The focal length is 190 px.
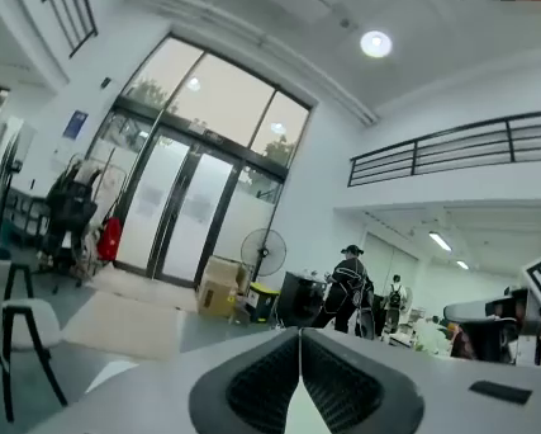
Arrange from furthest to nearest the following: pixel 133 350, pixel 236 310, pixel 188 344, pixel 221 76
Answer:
1. pixel 221 76
2. pixel 236 310
3. pixel 188 344
4. pixel 133 350

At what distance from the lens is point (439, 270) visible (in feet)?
15.099

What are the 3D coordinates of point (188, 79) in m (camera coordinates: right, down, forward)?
(-1.581, -2.583, 3.153)

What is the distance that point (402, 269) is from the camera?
16.188 feet

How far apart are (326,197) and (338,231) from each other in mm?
812

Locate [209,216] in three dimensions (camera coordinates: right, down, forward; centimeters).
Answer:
(-105.6, -2.0, 330.4)

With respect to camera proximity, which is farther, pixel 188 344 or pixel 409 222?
pixel 409 222

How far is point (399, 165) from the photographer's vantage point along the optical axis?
292.1 centimetres

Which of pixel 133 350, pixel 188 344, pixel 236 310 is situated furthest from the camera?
pixel 236 310

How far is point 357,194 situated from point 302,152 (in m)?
1.386

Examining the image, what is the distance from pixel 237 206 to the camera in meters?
3.492

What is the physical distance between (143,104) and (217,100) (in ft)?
4.277

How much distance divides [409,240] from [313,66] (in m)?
5.038

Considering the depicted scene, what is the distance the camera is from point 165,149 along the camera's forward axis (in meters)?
3.030

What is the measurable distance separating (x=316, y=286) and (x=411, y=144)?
9.938 feet

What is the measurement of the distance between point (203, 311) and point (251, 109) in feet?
12.018

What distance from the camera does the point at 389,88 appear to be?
344.3 centimetres

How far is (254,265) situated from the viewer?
3.191m

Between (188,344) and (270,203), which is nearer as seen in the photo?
(188,344)

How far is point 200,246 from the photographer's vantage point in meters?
3.224

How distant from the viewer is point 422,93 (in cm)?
286.0

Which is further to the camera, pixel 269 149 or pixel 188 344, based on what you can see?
pixel 269 149

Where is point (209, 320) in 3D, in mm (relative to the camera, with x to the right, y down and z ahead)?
(-807, 1299, 2215)
